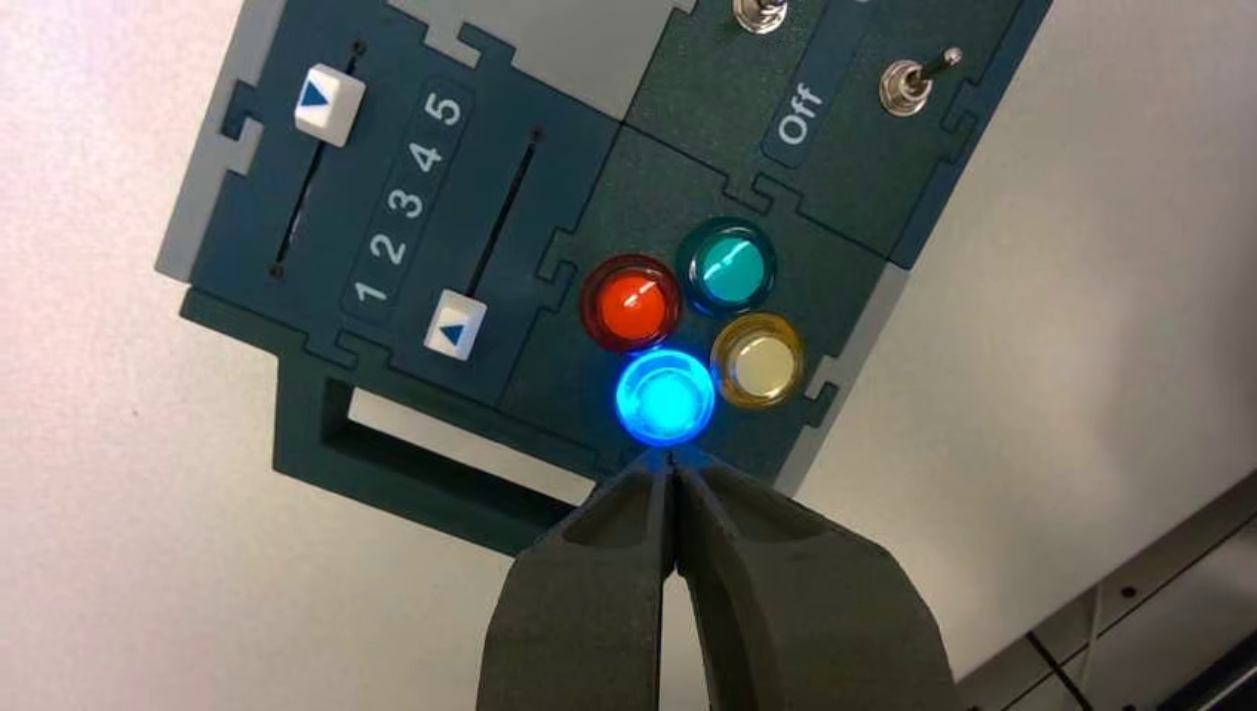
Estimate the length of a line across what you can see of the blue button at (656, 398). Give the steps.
Actual size ≈ 3.2 cm
Endpoints: (615, 398), (713, 398)
Apparent size = 713 - 615 = 98 px
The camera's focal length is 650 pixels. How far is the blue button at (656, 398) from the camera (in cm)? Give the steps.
Distance = focal length · actual size / apparent size = 650 · 3.2 / 98 = 21.2 cm
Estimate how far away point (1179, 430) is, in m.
0.345
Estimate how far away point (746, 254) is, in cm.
20.0
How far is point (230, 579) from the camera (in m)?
0.301
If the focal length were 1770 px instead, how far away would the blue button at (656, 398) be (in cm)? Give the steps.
Distance = focal length · actual size / apparent size = 1770 · 3.2 / 98 = 57.8 cm
